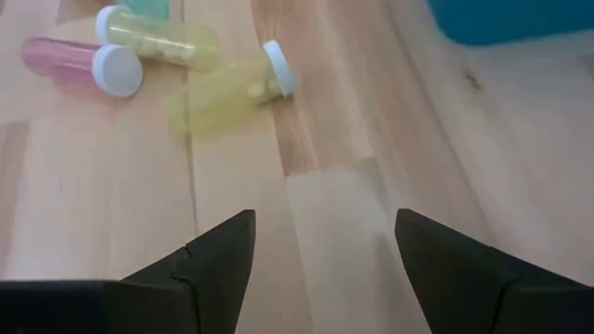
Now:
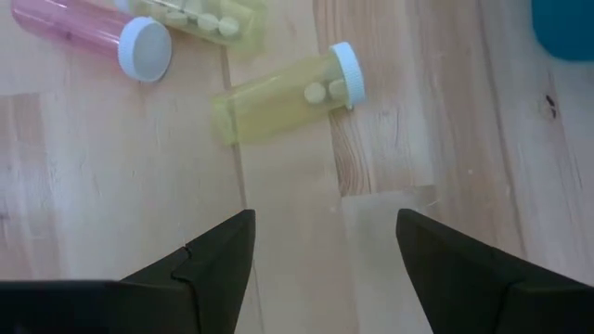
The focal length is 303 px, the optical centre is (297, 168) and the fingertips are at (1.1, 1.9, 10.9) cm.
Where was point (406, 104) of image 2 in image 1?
[339, 93]
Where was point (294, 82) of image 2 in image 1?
[236, 77]
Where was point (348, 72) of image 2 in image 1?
[277, 65]
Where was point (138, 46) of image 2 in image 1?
[108, 66]
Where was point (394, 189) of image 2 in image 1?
[337, 165]
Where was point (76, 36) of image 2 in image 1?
[66, 67]
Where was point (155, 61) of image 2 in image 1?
[126, 79]
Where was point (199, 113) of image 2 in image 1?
[160, 117]
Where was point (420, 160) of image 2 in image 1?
[358, 136]
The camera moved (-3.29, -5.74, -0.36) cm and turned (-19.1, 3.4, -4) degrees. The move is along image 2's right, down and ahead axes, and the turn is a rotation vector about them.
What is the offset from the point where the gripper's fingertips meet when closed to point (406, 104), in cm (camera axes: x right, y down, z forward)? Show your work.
In image 1: (339, 93)
Lens distortion: small
Without the rotation = (339, 93) rotated by (19.1, -3.4, 4) degrees = (335, -24)
Shift in y = -24 − 104 = -128 px
Pixels from centre = -24 − 168 = -192 px
Depth = (focal length × move down − pixels from centre × move ahead) ÷ shift = (303 × (-5.74) − (-192) × (-0.36)) ÷ (-128) = (-1739.22 − 69.12) ÷ (-128) = -1808.34 ÷ (-128) = 14.1 cm
Right of the camera = (x − centre x) × depth ÷ focal length = (406 − 297) × 14.1 ÷ 303 = 5.1 cm
Down from the camera = (y − centre y) × depth ÷ focal length = (104 − 168) × 14.1 ÷ 303 = -3.0 cm
From the fingertips = (right, down, depth) − fingertips = (5.1, -3.0, 14.1) − (1.1, 1.9, 10.9) = (4.0, -4.9, 3.2) cm
Between the fingers? no
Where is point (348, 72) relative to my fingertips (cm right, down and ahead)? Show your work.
In image 1: (277, 65)
Lens distortion: small
Without the rotation = (277, 65) rotated by (19.1, -3.4, 4) degrees = (266, -71)
Shift in y = -71 − 72 = -143 px
Pixels from centre = -71 − 168 = -239 px
Depth = (focal length × move down − pixels from centre × move ahead) ÷ shift = (303 × (-5.74) − (-239) × (-0.36)) ÷ (-143) = (-1739.22 − 86.04) ÷ (-143) = -1825.26 ÷ (-143) = 12.8 cm
Right of the camera = (x − centre x) × depth ÷ focal length = (348 − 297) × 12.8 ÷ 303 = 2.2 cm
Down from the camera = (y − centre y) × depth ÷ focal length = (72 − 168) × 12.8 ÷ 303 = -4.1 cm
From the fingertips = (right, down, depth) − fingertips = (2.2, -4.1, 12.8) − (1.1, 1.9, 10.9) = (1.1, -6.0, 1.9) cm
Between the fingers? no
